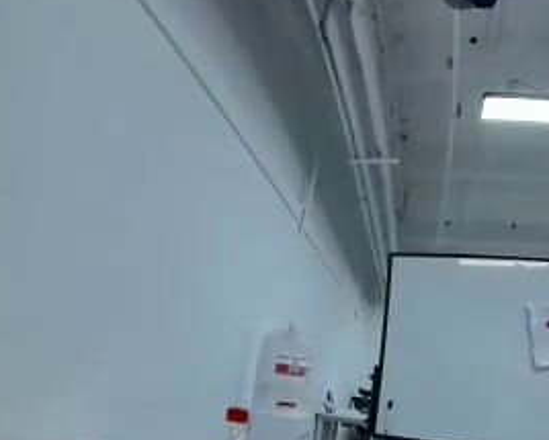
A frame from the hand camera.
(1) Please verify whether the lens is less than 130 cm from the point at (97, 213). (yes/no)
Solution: yes
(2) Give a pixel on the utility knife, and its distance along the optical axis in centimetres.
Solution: This photo doesn't show any utility knife.
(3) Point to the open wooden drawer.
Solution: I can't tell, because I don't see any open wooden drawer.
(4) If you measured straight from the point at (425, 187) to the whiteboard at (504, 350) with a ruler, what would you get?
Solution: roughly 295.0 cm
